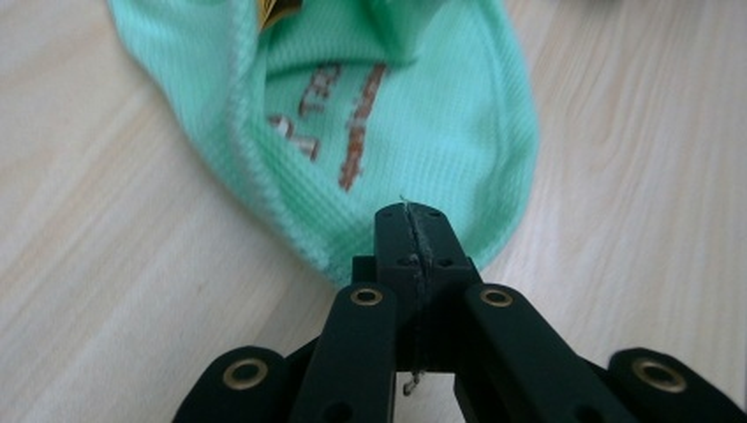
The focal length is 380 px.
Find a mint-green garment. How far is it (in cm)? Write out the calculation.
Position in the image: (356, 110)
Endpoints: (192, 142), (536, 142)
Size in the image = 536 − 192 = 344 px
Physical size ≈ 12.3 cm
Distance from the camera = focal length × physical size / size in the image = 380 × 12.3 / 344 = 13.6 cm
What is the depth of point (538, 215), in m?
0.139
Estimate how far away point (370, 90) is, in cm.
14.5
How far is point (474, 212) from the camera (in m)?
0.135
